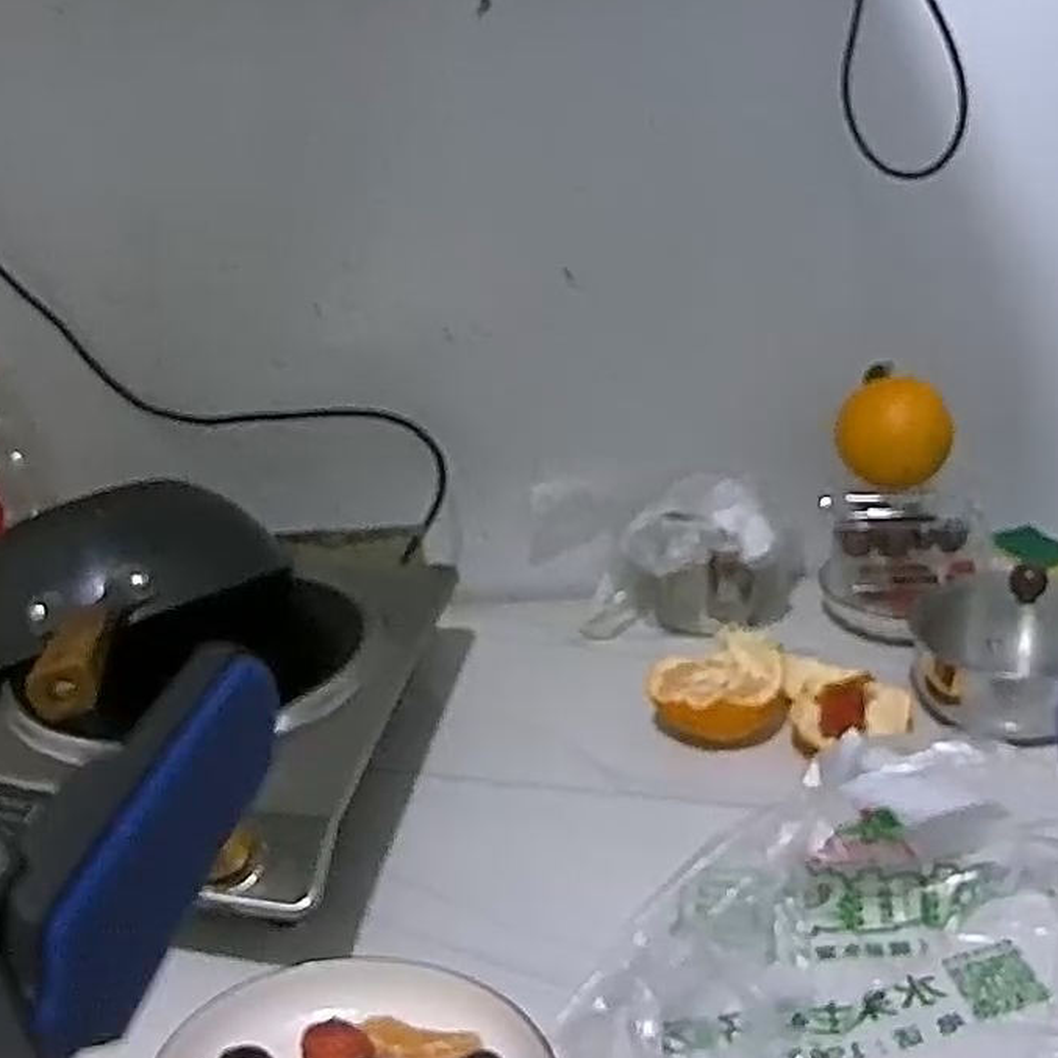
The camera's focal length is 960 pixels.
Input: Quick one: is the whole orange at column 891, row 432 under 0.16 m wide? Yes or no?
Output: yes
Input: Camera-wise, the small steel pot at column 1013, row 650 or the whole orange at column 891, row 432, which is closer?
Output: the small steel pot
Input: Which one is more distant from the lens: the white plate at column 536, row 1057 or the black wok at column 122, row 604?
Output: the black wok
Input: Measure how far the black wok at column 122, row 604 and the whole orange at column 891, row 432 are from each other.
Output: approx. 56.7 cm
